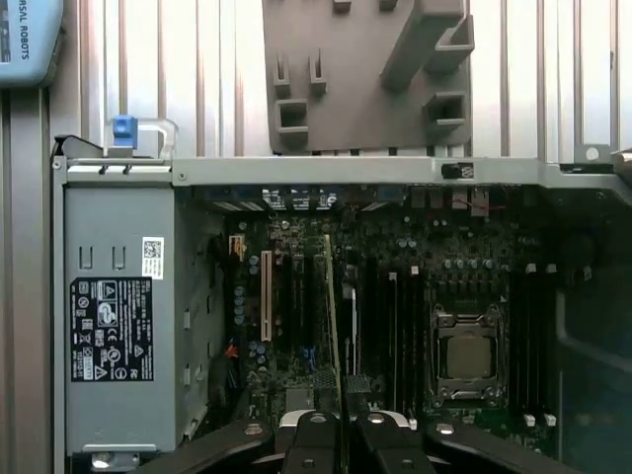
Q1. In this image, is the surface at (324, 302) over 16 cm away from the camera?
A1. Yes

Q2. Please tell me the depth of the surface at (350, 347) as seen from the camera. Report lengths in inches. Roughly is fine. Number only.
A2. 15

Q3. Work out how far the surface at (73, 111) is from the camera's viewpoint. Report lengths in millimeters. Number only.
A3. 397

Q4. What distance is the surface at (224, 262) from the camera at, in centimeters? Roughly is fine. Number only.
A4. 33

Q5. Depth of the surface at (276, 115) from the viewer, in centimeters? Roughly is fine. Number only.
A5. 36

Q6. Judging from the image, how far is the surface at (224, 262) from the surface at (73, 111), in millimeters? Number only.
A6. 239

